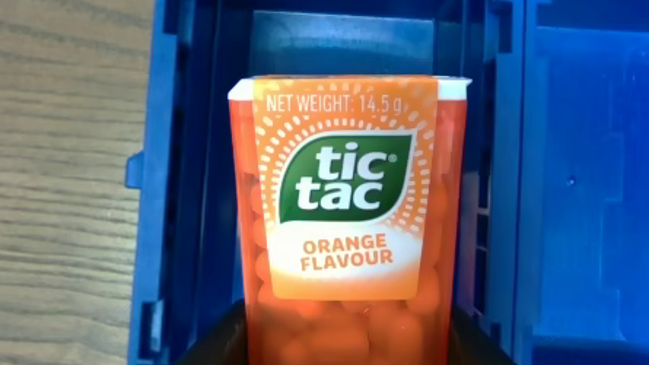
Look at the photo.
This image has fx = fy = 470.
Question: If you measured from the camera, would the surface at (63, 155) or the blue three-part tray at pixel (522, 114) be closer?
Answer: blue three-part tray at pixel (522, 114)

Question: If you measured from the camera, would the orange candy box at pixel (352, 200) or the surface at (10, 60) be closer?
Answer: orange candy box at pixel (352, 200)

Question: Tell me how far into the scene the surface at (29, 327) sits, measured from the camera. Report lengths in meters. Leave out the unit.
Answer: 0.209

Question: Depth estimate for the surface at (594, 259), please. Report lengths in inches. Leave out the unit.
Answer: 7.8

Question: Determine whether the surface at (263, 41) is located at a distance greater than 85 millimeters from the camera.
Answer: yes

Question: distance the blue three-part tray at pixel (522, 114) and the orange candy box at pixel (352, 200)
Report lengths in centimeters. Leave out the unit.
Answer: 6.5

